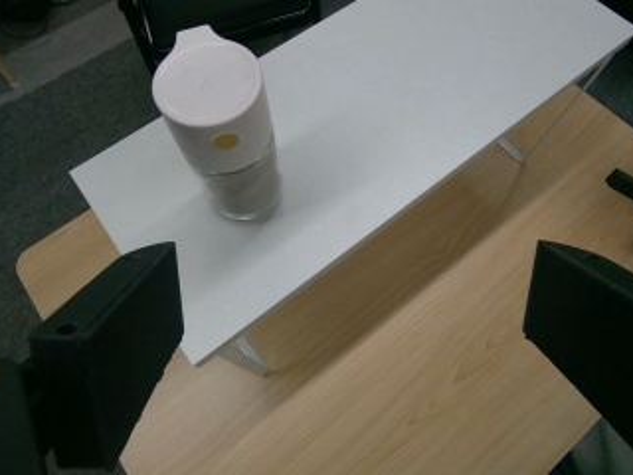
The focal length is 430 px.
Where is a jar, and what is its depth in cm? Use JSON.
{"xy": [216, 123], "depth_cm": 24.3}
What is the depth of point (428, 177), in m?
0.382
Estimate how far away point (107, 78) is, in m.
1.555
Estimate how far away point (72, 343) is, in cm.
6.1
